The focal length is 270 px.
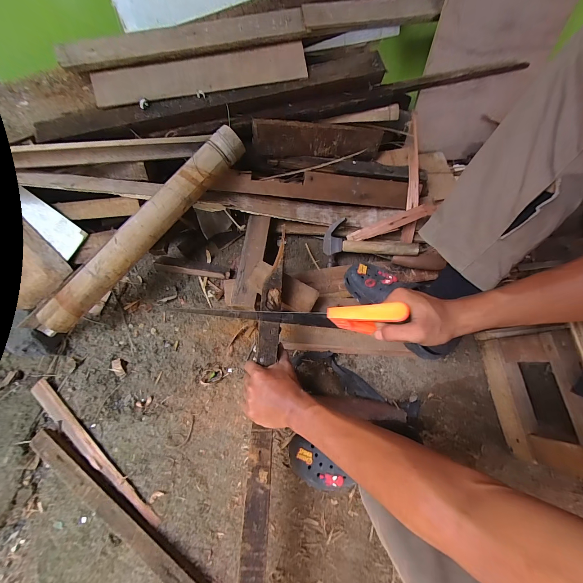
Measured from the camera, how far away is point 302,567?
1.612ft

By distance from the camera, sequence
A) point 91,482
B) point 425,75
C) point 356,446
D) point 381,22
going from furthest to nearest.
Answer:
point 425,75
point 381,22
point 91,482
point 356,446

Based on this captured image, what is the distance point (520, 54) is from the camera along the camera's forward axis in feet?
2.098

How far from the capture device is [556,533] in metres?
0.161

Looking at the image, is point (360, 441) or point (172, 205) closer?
point (360, 441)

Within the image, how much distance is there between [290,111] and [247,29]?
16.4 cm

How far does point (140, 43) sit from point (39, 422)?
80.3cm

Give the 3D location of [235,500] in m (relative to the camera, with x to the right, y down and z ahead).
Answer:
(-0.110, 0.407, 0.523)

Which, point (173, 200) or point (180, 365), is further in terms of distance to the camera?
point (180, 365)

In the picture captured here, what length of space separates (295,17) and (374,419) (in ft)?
2.746

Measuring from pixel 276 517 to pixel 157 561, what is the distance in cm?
21.5

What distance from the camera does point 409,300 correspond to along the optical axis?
33.8 centimetres

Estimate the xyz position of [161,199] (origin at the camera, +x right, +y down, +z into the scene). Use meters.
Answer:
(-0.258, -0.182, 0.532)

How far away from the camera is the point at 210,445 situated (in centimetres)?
55.7

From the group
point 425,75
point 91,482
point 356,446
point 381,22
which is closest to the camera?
point 356,446

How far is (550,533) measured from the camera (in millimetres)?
162

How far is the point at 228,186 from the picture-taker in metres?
0.599

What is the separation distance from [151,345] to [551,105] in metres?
0.790

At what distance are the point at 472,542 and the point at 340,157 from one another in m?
0.674

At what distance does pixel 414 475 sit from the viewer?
23.9cm

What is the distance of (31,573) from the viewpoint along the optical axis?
0.488 metres

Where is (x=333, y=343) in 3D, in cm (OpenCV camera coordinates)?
(9.4, 11.5, 60.1)

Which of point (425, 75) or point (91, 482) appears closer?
point (91, 482)
